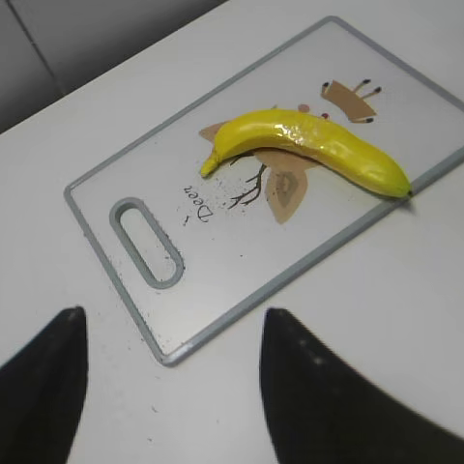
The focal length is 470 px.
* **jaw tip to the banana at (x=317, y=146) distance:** 13.6 in
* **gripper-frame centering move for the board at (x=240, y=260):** right 2.5 in, down 4.4 in
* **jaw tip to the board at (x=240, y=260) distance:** 12.2 in
